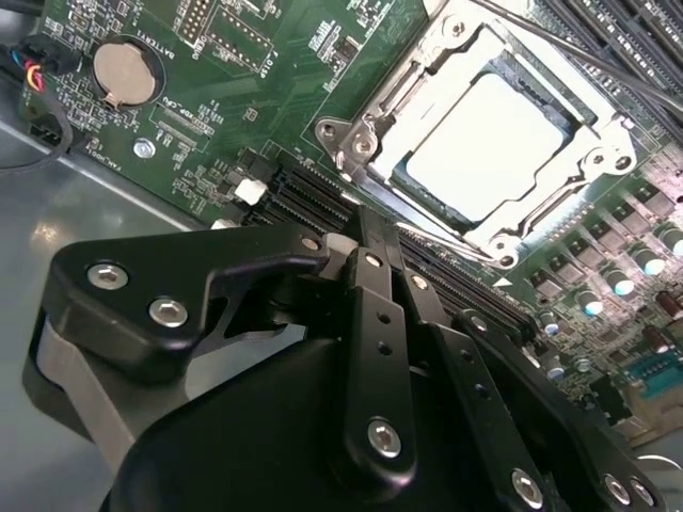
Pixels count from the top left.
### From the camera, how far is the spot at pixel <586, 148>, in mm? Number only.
148

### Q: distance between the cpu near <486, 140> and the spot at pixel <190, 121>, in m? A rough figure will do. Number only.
0.11

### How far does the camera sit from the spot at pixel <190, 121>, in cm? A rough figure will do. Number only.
15

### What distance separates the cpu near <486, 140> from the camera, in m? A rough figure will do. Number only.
0.15

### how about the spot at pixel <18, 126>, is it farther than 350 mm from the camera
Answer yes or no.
No

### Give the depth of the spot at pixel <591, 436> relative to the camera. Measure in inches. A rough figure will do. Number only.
4

